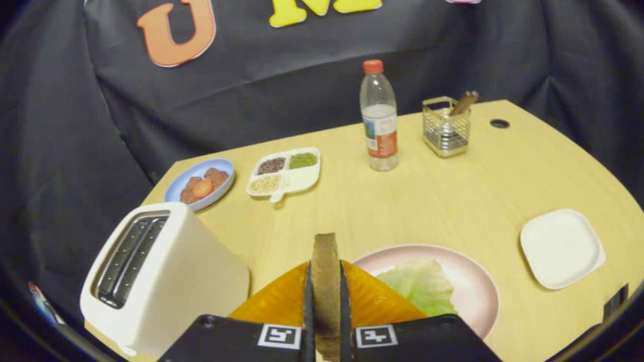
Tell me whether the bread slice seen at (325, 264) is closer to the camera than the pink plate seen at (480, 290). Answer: yes
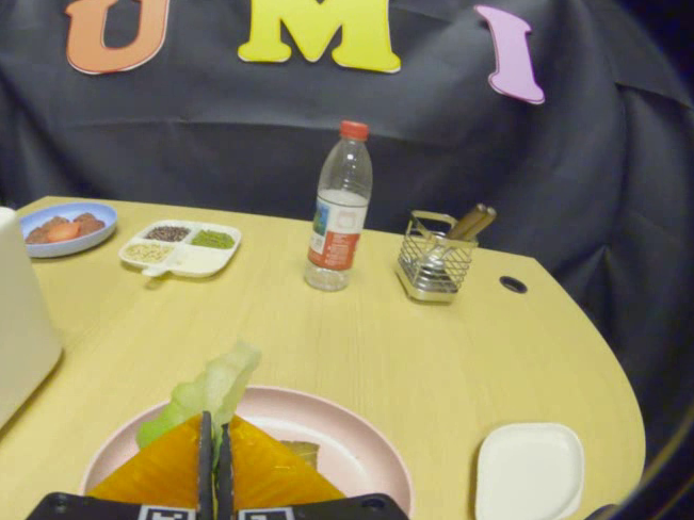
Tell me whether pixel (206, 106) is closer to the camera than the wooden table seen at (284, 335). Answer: no
